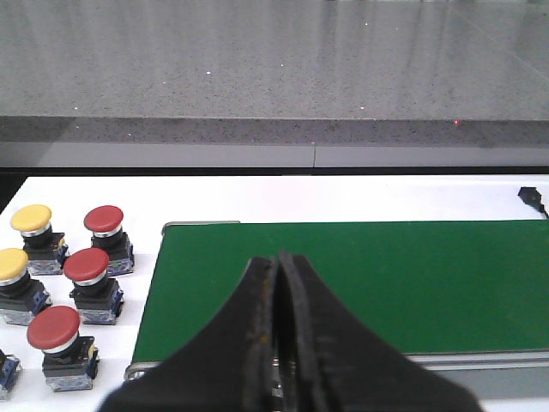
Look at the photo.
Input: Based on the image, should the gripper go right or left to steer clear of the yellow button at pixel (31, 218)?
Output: right
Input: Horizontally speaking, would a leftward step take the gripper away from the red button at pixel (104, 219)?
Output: No.
